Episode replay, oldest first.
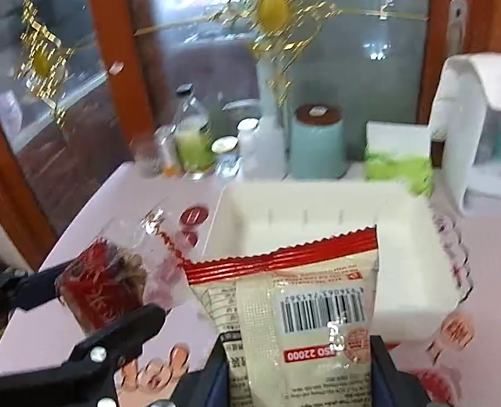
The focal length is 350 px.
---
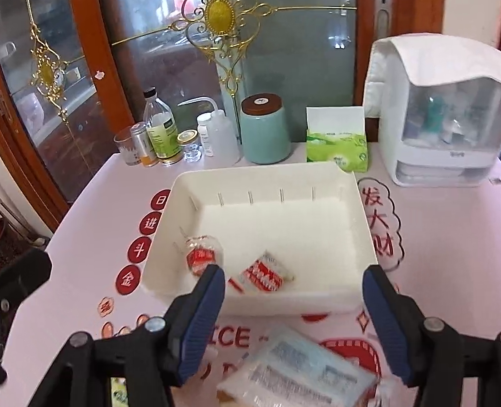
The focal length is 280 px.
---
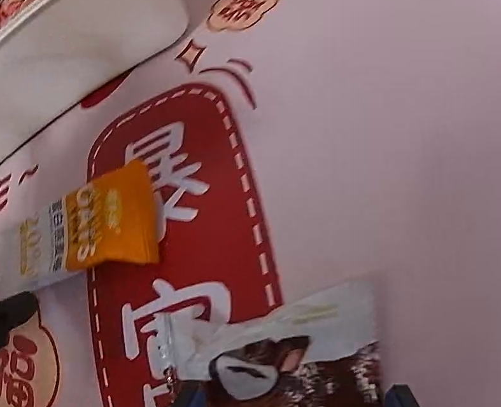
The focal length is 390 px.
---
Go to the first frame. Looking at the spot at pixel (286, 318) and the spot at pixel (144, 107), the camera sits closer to the spot at pixel (286, 318).
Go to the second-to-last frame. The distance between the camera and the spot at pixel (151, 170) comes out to 0.679 m.
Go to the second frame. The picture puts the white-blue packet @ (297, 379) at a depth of 0.259 m.
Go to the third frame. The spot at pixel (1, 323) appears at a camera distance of 0.138 m.
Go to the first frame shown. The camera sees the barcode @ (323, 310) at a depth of 0.098 m.
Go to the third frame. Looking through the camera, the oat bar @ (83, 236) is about 0.169 m away.
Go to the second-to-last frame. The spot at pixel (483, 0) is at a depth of 0.301 m.
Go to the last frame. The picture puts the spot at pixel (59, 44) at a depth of 0.207 m.
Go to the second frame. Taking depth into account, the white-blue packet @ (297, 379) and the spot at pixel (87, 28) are 0.823 m apart.
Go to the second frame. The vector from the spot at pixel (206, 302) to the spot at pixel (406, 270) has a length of 0.383 m.
